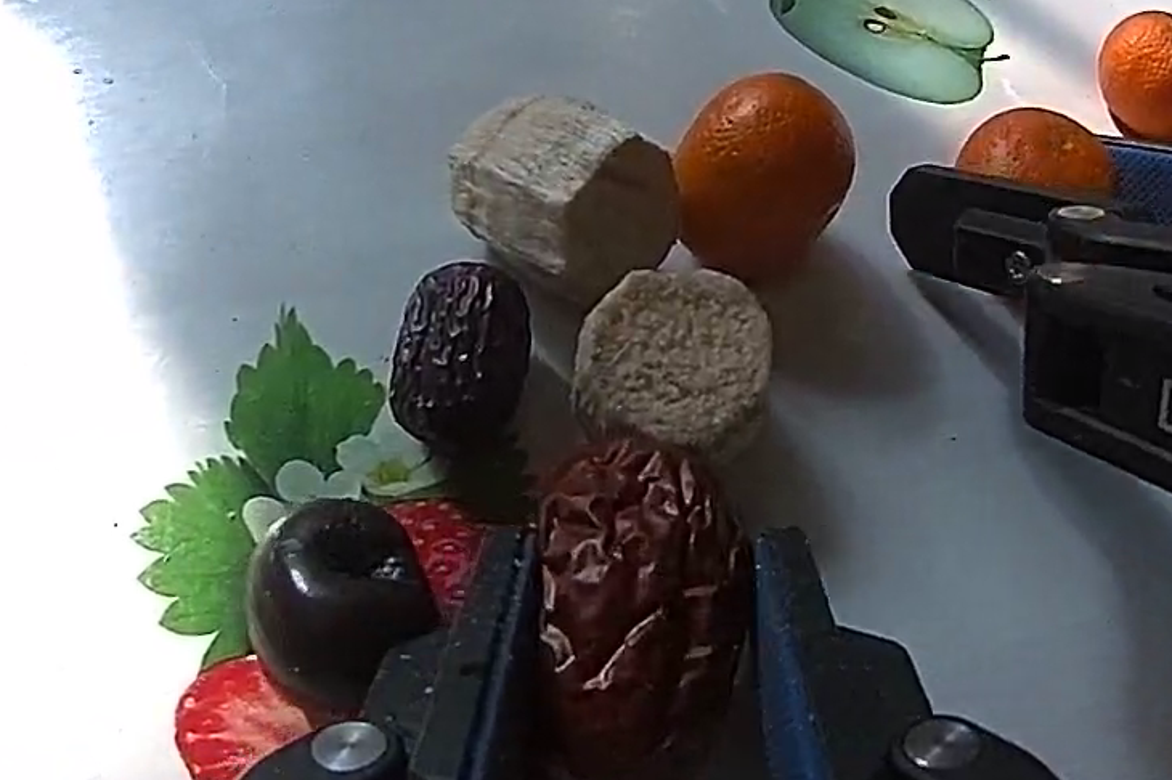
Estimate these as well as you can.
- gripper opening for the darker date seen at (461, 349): 1.9 centimetres
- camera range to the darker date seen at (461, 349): 13.1 centimetres
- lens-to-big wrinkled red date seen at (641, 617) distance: 10.3 centimetres
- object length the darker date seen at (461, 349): 2.8 centimetres
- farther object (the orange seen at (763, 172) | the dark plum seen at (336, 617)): the orange
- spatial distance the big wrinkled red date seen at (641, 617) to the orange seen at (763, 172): 7.3 centimetres
